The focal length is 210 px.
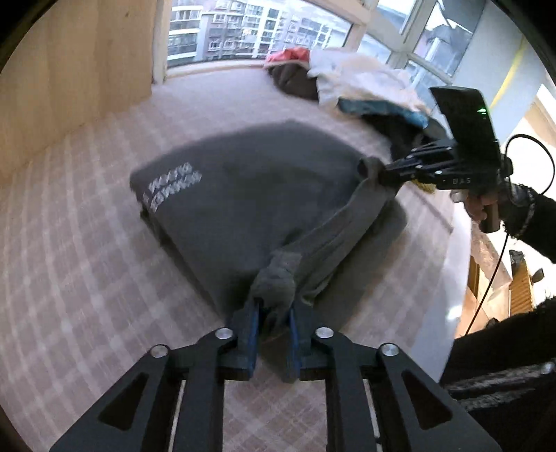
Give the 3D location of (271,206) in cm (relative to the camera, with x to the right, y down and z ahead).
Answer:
(-0.2, -2.2, 17.3)

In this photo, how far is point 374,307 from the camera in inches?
6.95

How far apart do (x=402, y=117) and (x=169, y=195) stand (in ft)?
1.662

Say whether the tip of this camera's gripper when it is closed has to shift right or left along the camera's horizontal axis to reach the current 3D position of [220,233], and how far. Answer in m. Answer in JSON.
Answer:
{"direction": "left", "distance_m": 0.036}

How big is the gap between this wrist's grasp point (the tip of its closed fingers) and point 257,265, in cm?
1.9

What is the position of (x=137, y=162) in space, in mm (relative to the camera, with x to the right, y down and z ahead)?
(-168, -86, 212)

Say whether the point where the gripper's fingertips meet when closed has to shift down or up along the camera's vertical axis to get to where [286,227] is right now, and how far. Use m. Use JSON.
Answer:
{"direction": "up", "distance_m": 0.039}

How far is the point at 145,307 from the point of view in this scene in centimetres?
13.3

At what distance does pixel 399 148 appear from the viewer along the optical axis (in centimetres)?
38.6

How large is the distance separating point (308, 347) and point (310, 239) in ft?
0.292

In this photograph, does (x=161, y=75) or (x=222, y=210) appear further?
(x=161, y=75)

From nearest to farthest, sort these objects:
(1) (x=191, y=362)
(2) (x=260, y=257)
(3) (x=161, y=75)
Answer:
1. (1) (x=191, y=362)
2. (2) (x=260, y=257)
3. (3) (x=161, y=75)

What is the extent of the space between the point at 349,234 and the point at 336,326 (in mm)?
77

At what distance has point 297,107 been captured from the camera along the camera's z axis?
0.378m

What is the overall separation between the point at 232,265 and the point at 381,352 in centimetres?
9.7

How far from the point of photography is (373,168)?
0.213 m

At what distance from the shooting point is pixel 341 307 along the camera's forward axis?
0.540ft

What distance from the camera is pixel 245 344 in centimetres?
7.4

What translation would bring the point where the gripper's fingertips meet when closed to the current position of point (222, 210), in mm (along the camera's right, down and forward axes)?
(-38, -51, 22)

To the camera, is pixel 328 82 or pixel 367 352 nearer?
pixel 367 352

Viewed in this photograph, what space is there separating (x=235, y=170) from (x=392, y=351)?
0.567ft

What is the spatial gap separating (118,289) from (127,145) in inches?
8.11

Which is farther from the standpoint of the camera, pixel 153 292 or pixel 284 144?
pixel 284 144

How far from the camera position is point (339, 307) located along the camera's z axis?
0.164 metres

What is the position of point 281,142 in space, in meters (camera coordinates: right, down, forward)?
(0.008, -0.104, 0.227)

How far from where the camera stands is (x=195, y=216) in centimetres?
14.2

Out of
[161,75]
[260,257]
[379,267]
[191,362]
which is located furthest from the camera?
[161,75]
